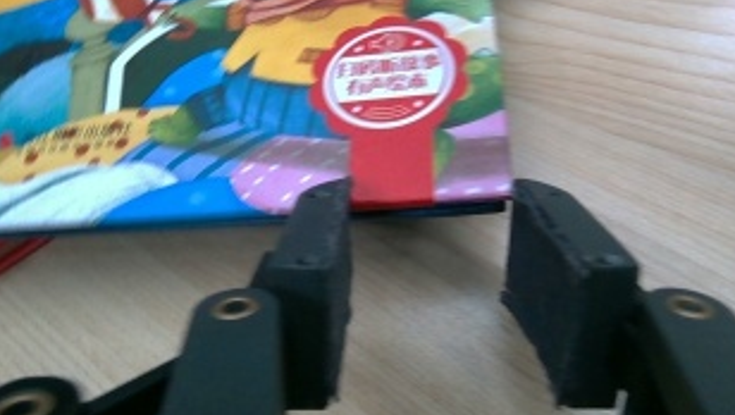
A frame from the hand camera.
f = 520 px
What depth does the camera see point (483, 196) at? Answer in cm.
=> 9 centimeters
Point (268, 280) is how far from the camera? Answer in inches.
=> 3 inches
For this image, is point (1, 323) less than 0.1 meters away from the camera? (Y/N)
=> N
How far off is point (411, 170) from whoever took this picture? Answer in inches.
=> 4 inches
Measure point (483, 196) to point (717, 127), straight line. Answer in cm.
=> 8 centimeters
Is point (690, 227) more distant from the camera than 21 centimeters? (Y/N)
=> N
